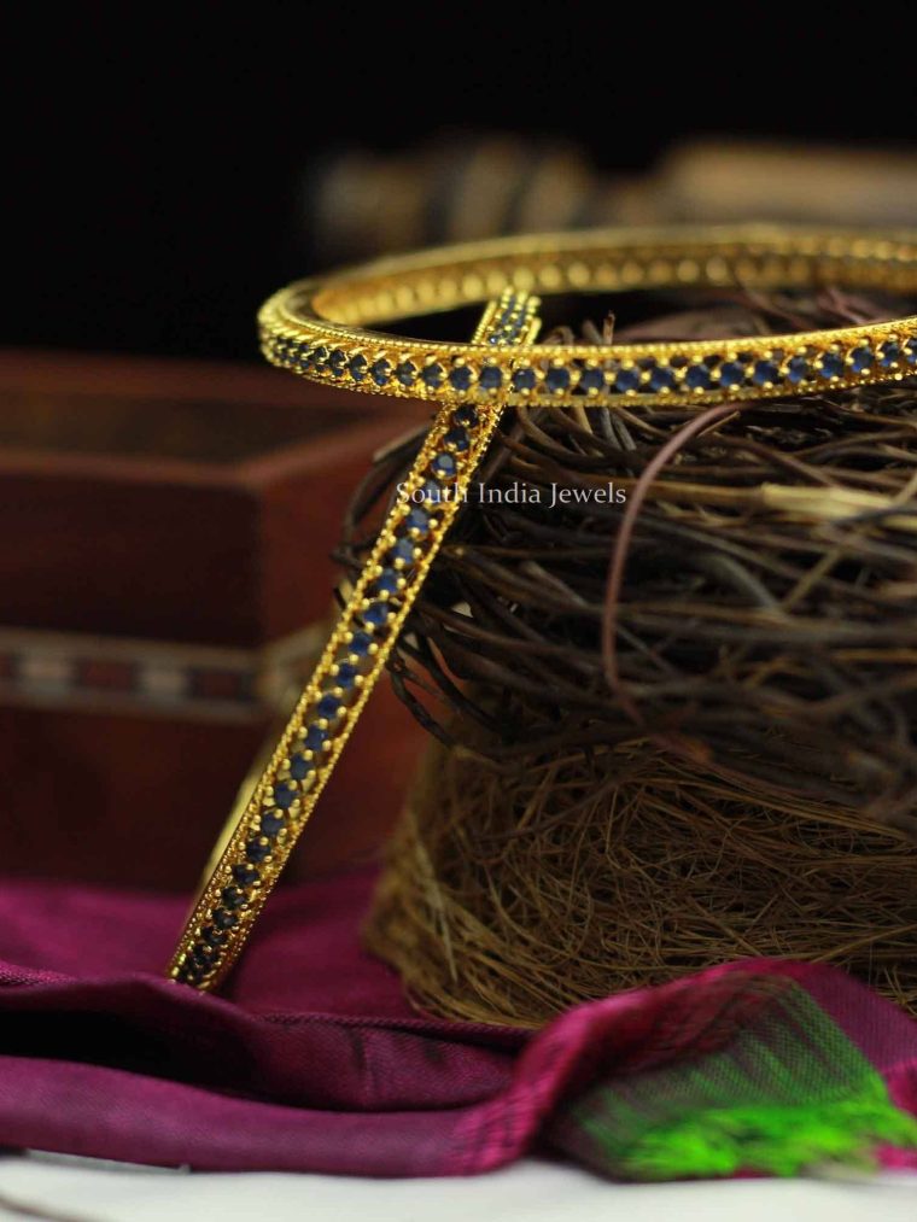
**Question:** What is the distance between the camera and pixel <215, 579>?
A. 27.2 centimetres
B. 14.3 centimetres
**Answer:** A

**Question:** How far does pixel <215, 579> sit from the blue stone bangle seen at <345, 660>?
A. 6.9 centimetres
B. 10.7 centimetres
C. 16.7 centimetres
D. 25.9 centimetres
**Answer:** A

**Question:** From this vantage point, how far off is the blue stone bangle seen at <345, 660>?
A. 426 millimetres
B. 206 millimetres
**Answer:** B

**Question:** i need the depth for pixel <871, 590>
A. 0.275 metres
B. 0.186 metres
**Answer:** B

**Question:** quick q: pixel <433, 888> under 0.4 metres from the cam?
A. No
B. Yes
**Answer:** B

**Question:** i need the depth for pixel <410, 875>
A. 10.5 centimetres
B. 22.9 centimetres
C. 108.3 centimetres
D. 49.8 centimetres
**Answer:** B

